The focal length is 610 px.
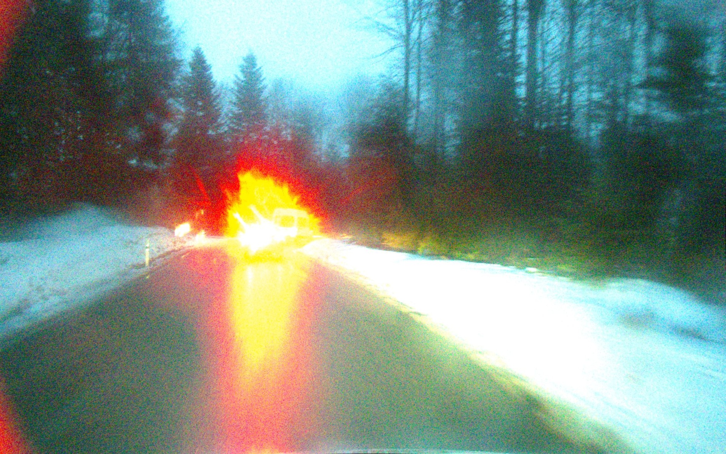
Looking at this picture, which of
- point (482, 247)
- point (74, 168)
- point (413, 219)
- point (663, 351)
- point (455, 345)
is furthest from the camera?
point (74, 168)

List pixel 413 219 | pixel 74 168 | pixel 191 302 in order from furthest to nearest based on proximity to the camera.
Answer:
pixel 74 168 → pixel 413 219 → pixel 191 302

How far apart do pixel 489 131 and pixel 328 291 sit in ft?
32.3

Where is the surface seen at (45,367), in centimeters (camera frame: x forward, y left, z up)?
(657, 348, -148)

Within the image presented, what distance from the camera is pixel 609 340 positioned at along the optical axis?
7.28 meters

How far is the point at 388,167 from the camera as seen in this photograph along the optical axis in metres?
33.4

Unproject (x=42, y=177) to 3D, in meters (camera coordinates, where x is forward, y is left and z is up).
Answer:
(37.92, 20.26, 2.70)

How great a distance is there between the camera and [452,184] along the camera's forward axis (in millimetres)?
20735

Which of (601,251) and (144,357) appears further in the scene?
(601,251)

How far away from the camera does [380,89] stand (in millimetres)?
34128

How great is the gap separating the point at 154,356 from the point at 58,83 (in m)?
26.1

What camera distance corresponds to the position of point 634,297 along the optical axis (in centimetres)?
1196

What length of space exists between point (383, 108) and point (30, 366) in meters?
29.9

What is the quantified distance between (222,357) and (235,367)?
0.44 m

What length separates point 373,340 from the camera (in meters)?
7.97

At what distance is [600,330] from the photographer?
805cm

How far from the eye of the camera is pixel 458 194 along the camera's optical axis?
2054 centimetres

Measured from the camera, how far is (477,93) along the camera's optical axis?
20937 mm

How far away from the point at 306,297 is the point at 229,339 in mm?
4575

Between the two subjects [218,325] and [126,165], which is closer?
[218,325]

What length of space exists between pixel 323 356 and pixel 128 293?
7.79 meters

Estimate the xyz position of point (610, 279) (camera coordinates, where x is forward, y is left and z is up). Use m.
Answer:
(13.22, -5.22, -1.15)

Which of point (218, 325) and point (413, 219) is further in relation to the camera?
point (413, 219)
